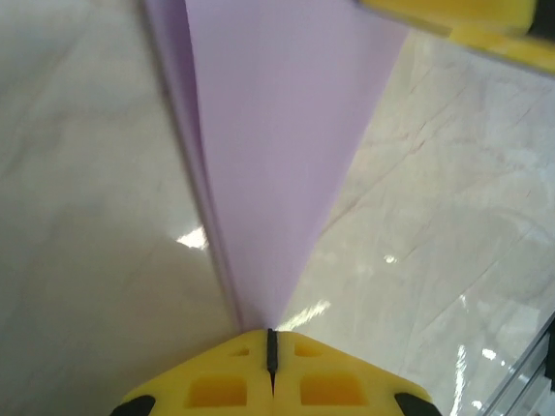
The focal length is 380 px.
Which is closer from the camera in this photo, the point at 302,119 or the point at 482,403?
the point at 302,119

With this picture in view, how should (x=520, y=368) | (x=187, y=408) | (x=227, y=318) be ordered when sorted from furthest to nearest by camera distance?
(x=520, y=368) > (x=227, y=318) > (x=187, y=408)

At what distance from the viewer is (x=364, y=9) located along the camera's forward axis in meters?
0.091

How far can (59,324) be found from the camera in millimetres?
62

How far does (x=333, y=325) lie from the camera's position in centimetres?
11.0

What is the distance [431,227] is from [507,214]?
0.213ft

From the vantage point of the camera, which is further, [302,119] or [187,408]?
[302,119]

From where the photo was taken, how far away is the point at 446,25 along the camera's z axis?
0.072m

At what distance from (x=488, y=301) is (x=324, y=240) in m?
0.127

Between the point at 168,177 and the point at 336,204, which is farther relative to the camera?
the point at 336,204

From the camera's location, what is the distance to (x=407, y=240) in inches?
4.92

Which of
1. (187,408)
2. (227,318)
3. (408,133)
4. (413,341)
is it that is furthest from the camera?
(413,341)

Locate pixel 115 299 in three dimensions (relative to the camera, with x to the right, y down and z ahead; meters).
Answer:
(-0.029, 0.017, 0.068)

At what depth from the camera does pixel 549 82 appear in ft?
0.565

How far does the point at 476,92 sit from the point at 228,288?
11.1 cm

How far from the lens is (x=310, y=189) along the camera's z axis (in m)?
0.092

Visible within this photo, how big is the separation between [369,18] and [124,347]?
0.091 meters

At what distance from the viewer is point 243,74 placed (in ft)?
0.244

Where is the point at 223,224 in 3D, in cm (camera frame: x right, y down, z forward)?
(-1.1, 0.3, 7.8)

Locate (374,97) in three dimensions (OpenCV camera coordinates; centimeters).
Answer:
(2.5, -2.9, 10.0)

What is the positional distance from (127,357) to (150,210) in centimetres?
2.9

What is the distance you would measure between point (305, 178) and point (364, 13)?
4.2 centimetres

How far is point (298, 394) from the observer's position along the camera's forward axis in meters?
0.063
